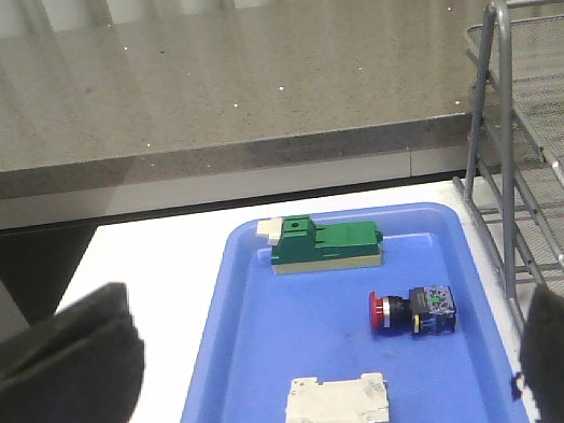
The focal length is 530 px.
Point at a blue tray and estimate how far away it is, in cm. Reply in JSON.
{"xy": [276, 328], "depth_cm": 51.0}
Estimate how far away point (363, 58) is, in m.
0.816
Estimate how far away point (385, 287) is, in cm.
53.7
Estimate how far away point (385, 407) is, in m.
0.387
